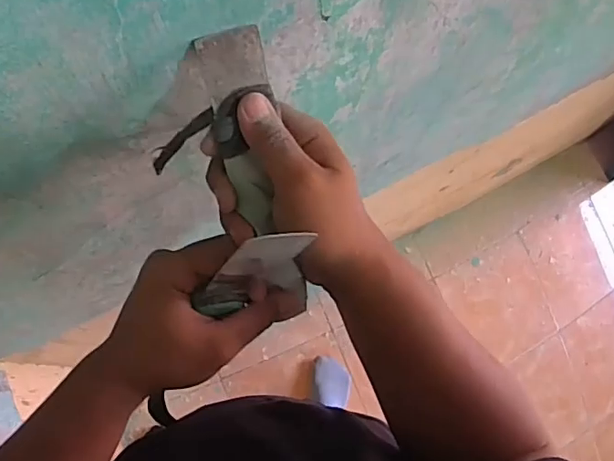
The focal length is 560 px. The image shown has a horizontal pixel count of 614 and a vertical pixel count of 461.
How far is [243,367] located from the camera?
4.327 ft

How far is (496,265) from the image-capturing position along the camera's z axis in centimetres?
145.3

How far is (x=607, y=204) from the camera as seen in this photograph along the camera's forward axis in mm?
1536

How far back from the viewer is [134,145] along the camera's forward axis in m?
0.34

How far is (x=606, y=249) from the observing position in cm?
149.6

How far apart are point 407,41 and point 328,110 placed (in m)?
0.09

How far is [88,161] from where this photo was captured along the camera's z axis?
0.34 metres

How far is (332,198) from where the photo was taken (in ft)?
0.97

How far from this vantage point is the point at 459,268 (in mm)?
1433

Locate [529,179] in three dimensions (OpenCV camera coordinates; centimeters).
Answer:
(65.7, -13.4, 153.3)

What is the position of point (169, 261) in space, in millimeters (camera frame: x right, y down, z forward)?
(-80, 18, 321)

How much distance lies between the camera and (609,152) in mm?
1558

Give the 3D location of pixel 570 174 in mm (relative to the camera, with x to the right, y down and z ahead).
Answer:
(816, -152, 1558)
